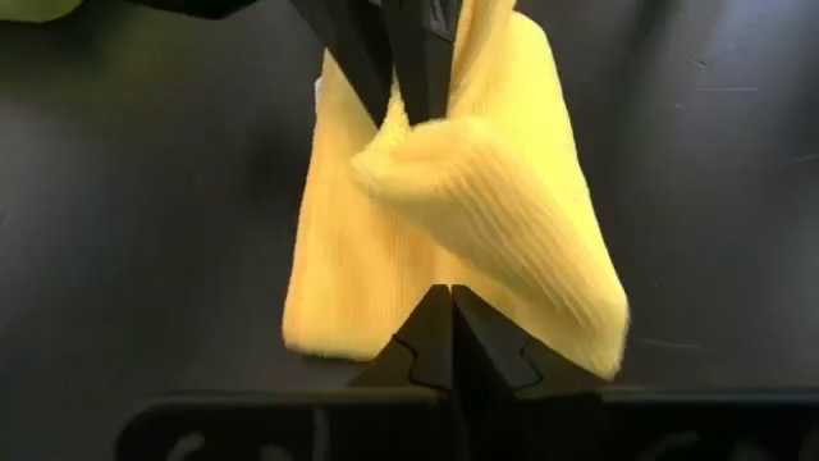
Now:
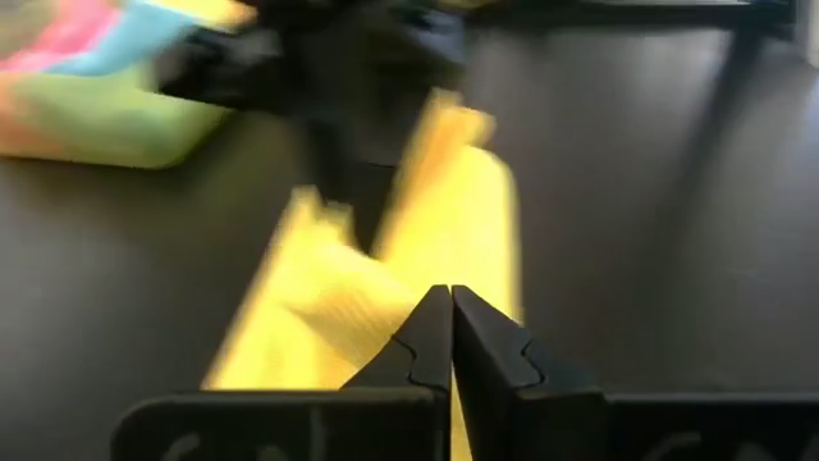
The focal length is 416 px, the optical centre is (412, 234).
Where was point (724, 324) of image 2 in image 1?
[667, 155]
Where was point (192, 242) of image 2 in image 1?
[120, 100]
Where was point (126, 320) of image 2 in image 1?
[58, 182]
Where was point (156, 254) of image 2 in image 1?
[80, 113]
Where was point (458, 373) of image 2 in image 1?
on the gripper
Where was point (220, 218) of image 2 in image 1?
[148, 73]
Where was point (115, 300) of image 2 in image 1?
[42, 162]
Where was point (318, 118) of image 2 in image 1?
moved
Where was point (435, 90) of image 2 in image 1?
moved
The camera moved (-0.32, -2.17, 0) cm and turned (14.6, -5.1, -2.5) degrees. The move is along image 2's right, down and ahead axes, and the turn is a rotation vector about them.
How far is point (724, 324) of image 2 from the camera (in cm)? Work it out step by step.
In image 1: (667, 155)
Lens distortion: small
With the camera's turn undone = (667, 155) rotated by (-14.6, 5.1, 2.5) degrees = (718, 273)
Disparity in y = 273 − 324 = -51 px
Pixels from centre = 273 − 234 = 39 px
Depth = (focal length × move down − pixels from centre × move ahead) ÷ disparity = (416 × (-2.17) − 39 × 0) ÷ (-51) = (-902.72 − 0) ÷ (-51) = -902.72 ÷ (-51) = 17.7 cm
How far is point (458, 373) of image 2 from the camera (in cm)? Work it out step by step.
In image 1: it moves with the camera, so can't triangulate
Estimated depth ≈ 9.1 cm
